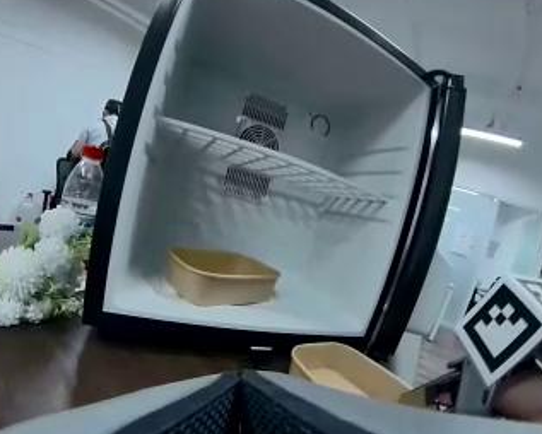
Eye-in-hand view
Prompt: How far apart, point to point, are point x=86, y=55 and point x=164, y=258 (cm)? Leave out the unit.
Response: 326.5

Prompt: Would you say point x=86, y=55 lies more than 430 cm from where the camera is? Answer yes or no.
Response: No

Prompt: farther from camera: point x=305, y=55 than point x=47, y=274? Answer yes or no.
Response: Yes

Prompt: Find the distance between point x=411, y=340 and point x=47, y=274. [cm] Leave out the unit.
Response: 72.3

